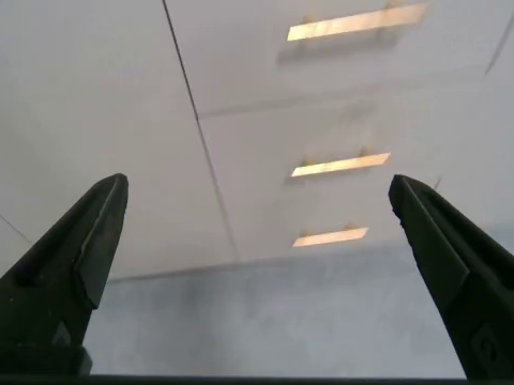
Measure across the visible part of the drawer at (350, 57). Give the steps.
True size ≈ 42.6 cm
Edges: (182, 57), (492, 57)
Apparent size = 492 - 182 = 310 px
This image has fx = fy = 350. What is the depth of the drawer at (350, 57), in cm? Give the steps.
Distance = focal length * true size / apparent size = 350 * 42.6 / 310 = 48.1 cm
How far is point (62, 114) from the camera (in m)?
0.47
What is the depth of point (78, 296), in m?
0.09
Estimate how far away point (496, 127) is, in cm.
59.8
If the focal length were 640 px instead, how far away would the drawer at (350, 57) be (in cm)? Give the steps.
Distance = focal length * true size / apparent size = 640 * 42.6 / 310 = 87.9 cm
